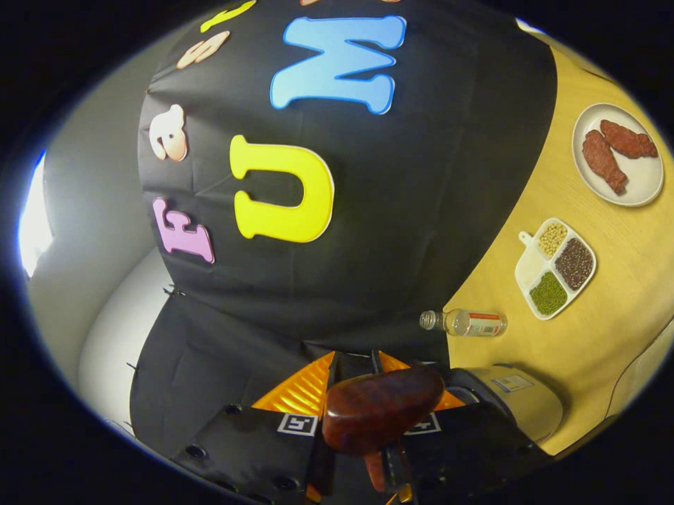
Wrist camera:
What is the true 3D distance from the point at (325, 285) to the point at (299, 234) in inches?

Somewhere around 8.5 in.

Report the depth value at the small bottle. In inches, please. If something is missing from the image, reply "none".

I'd estimate 14.0 in.

